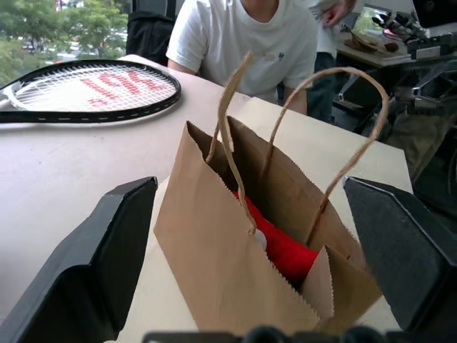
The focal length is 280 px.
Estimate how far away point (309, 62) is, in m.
0.95
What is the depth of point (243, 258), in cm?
18.3
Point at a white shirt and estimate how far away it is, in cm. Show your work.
Position in the image: (245, 36)
Edge pixels: (166, 51), (315, 51)
Apparent span = 315 - 166 = 149 px
Actual span ≈ 48.7 cm
Distance = focal length × actual span / apparent span = 280 × 48.7 / 149 = 91.5 cm
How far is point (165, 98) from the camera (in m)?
0.59
